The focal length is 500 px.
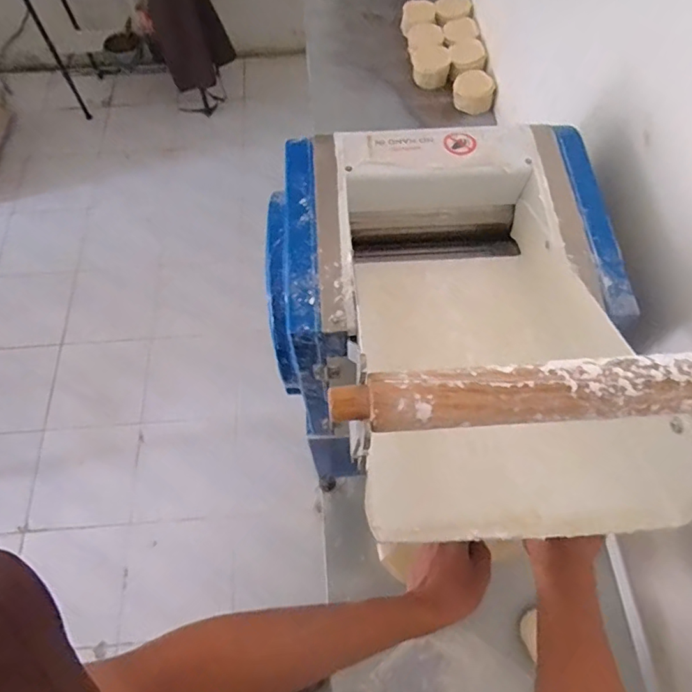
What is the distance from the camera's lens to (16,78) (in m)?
2.171

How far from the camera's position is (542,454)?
0.415 m

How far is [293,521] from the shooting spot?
1348 millimetres

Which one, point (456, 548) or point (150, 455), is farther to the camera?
point (150, 455)

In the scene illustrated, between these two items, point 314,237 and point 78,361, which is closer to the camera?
point 314,237

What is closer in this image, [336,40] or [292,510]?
[336,40]

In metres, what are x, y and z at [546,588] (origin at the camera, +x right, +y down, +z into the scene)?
(0.179, 0.217, 0.444)

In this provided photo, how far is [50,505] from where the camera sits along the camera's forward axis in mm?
1447

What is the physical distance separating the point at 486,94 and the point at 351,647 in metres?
1.040

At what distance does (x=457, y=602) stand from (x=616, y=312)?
326mm

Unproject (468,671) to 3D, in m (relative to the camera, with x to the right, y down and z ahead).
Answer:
(0.155, 0.414, 0.632)

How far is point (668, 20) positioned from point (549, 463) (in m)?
1.165

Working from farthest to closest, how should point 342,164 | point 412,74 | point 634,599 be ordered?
point 412,74
point 634,599
point 342,164

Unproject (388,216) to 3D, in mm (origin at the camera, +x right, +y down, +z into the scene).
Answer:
(55, -169, 649)

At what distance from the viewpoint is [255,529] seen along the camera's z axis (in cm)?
136.7

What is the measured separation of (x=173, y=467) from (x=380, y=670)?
1.040 metres

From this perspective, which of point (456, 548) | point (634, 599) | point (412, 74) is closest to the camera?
point (456, 548)

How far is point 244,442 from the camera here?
1509 mm

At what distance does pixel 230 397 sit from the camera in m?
1.581

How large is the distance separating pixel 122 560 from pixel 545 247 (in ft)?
4.525

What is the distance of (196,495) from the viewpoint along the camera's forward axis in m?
1.457

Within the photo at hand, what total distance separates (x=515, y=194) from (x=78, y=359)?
57.70 inches

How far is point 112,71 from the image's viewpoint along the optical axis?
7.219ft
